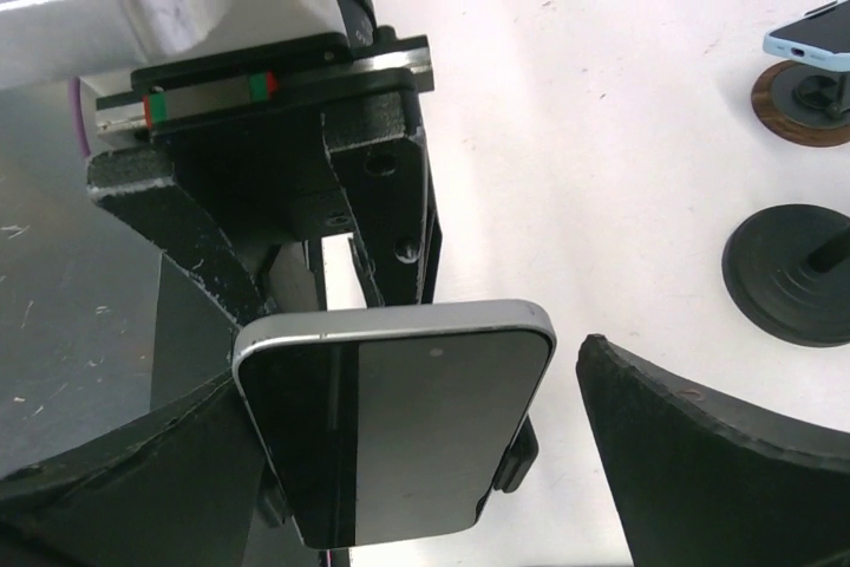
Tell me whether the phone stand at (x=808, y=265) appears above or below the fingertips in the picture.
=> above
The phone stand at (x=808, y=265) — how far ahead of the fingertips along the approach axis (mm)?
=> 165
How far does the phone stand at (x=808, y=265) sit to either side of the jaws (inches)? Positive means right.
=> 10.8
